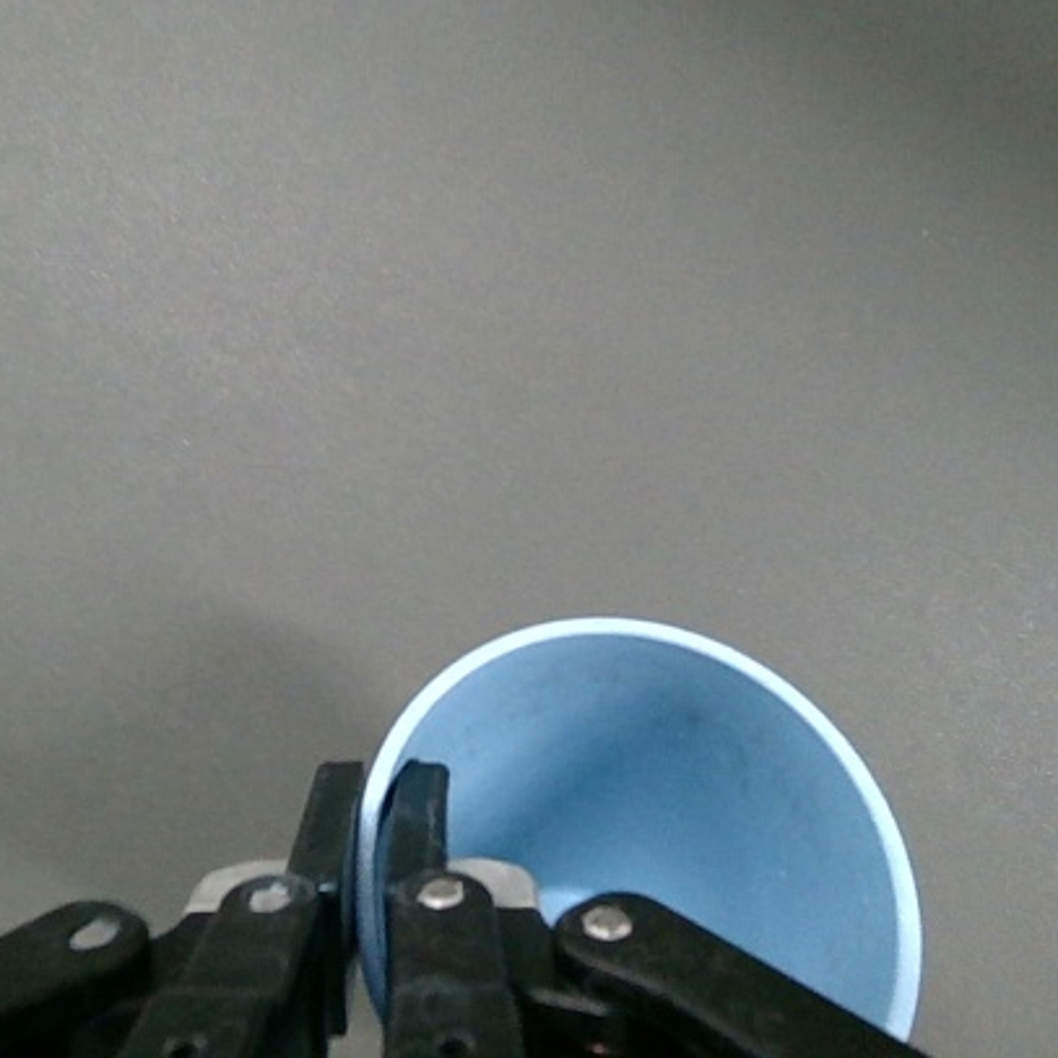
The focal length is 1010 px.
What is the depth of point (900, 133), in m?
0.311
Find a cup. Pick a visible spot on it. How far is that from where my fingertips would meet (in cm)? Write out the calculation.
Where the fingertips would meet: pixel (384, 867), depth ≈ 16.4 cm
Cup: pixel (627, 755), depth ≈ 18.5 cm
Ahead = object depth - fingertip depth = 18.5 - 16.4 = 2.1 cm
Right of the fingertips ≈ 4.3 cm
Down from the fingertips ≈ -1.3 cm
Total distance = √(ahead² + right² + down²) = √(2.1² + 4.3² + (-1.3)²) = 5.0 cm
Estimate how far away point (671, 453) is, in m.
0.294
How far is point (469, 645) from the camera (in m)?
0.284
